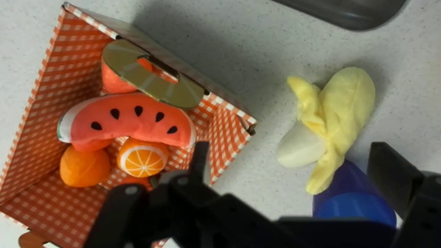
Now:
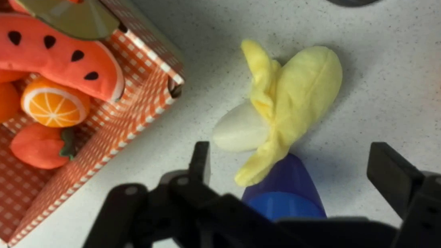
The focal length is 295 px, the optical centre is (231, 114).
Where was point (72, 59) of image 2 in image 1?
[156, 120]
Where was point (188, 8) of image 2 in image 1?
[235, 60]
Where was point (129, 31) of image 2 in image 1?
[210, 93]
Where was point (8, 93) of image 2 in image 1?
[102, 158]
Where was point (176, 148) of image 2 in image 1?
[243, 175]
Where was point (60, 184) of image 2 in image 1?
hidden
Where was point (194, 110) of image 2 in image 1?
[253, 139]
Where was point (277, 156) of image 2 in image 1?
[337, 163]
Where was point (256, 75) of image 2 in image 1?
[304, 102]
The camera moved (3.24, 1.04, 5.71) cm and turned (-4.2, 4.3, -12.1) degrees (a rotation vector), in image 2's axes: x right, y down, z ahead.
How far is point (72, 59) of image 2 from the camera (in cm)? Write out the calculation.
Match in image 1: (156, 120)
Lens distortion: small
Corrected for the turn = (156, 120) rotated by (4.2, -4.3, 12.1) degrees = (135, 80)
Disparity in x = 135 - 72 = 63 px
Pixels from centre = 135 - 231 = -96 px
Depth = (focal length * move right - pixels from centre * move ahead) / disparity = (295 * 3.24 - (-96) * 5.71) / 63 = (955.8 - (-548.16)) / 63 = 1503.96 / 63 = 23.9 cm
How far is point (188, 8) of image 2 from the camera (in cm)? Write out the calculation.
Match in image 1: (235, 60)
Lens distortion: small
Corrected for the turn = (235, 60) rotated by (4.2, -4.3, 12.1) degrees = (227, 37)
Disparity in x = 227 - 188 = 39 px
Pixels from centre = 227 - 231 = -4 px
Depth = (focal length * move right - pixels from centre * move ahead) / disparity = (295 * 3.24 - (-4) * 5.71) / 39 = (955.8 - (-22.84)) / 39 = 978.64 / 39 = 25.1 cm
